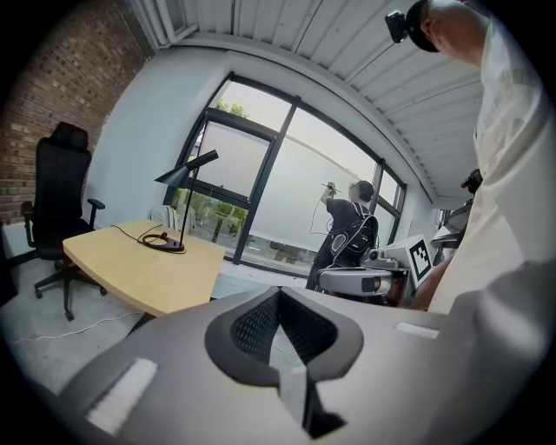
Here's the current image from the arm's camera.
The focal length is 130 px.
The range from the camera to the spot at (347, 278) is 0.14 m.
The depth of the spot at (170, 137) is 0.85 m.
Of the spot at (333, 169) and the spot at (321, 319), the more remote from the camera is the spot at (333, 169).
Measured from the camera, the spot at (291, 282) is 1.49 m away.
